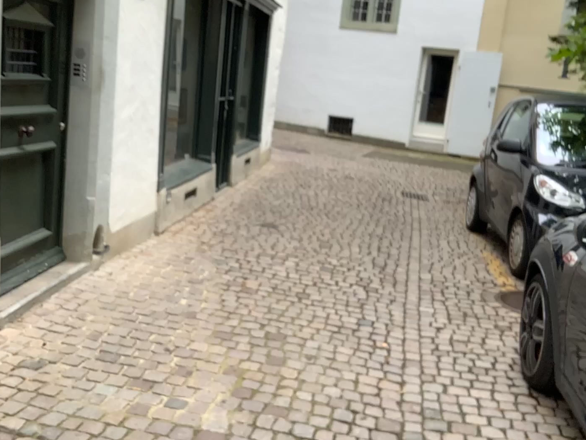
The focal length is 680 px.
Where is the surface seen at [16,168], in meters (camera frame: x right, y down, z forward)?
(-1.52, -0.28, 3.74)

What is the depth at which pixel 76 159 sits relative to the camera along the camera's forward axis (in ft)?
14.0

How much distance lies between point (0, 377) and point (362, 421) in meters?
1.55

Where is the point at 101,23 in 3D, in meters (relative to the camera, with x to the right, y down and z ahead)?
(-1.20, -1.23, 4.27)

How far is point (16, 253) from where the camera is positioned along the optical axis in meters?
3.80

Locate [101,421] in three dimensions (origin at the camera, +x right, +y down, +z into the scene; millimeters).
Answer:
(-748, 785, 2654)

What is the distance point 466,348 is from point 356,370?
0.82 metres

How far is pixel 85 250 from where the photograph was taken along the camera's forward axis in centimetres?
449

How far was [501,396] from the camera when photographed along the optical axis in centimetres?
329

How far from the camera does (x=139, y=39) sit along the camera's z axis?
487 centimetres

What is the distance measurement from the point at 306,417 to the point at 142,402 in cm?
69

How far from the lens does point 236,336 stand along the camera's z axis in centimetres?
367

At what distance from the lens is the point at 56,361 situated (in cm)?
309

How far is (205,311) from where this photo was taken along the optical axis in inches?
157

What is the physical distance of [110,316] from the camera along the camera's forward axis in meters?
3.68

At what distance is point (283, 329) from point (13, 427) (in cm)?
166

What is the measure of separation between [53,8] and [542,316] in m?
3.17
